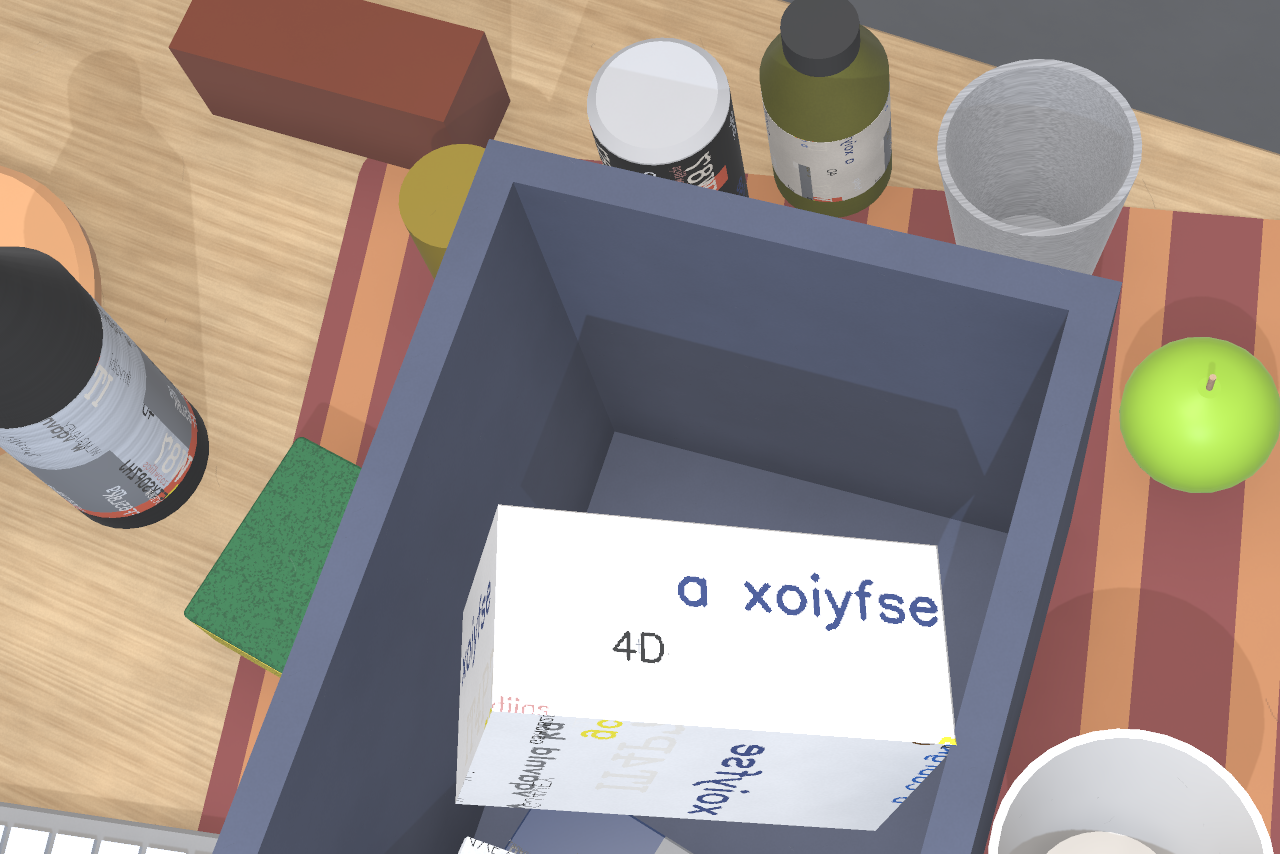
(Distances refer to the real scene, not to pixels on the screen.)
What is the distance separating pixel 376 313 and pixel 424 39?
4.67 inches

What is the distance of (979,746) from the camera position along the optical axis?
53.2cm

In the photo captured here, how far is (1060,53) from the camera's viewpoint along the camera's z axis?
53.77 inches

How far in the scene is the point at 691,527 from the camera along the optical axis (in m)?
0.549

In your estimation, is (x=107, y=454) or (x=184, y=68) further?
(x=184, y=68)

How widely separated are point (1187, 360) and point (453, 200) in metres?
0.287

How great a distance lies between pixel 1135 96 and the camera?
137.4cm

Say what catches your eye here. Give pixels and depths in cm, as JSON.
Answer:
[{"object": "block", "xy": [344, 74], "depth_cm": 83.2}, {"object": "box", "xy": [700, 671], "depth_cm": 52.7}]

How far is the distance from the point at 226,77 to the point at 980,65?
32.8 cm

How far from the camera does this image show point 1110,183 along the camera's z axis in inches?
29.87

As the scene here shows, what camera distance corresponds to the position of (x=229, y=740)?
0.792 metres

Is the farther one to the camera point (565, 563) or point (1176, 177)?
point (1176, 177)

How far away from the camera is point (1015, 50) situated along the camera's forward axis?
1387 mm

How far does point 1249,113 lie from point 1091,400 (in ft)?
2.748

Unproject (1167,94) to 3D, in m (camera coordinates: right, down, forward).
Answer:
(0.363, -0.229, 1.355)

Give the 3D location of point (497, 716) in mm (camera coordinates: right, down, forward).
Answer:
(-37, 75, 513)

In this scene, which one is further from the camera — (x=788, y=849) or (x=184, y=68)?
(x=184, y=68)

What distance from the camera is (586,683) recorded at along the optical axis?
51.8 cm
